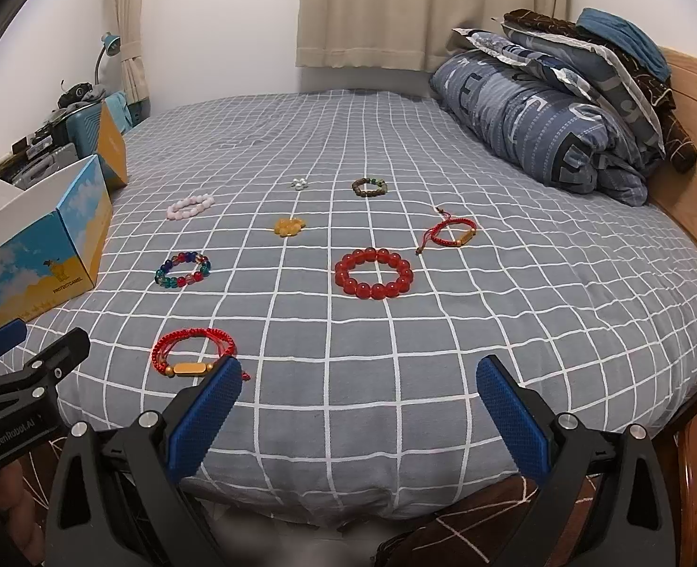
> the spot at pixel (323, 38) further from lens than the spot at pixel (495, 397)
Yes.
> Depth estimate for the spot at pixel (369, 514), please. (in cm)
16.5
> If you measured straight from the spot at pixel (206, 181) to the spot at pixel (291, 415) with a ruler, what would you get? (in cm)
47.1
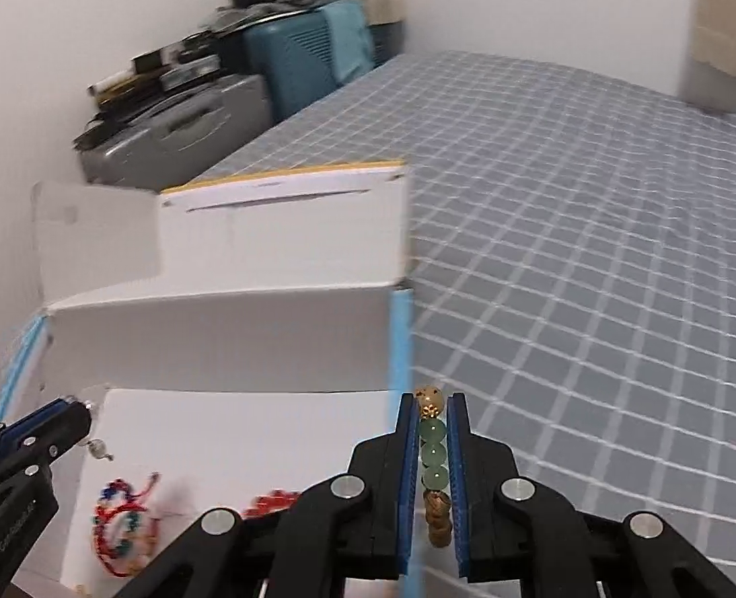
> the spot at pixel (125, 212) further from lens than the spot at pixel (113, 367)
Yes.
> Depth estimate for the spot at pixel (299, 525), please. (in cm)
6.3
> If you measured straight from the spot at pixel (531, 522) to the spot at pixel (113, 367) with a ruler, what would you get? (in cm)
41.0
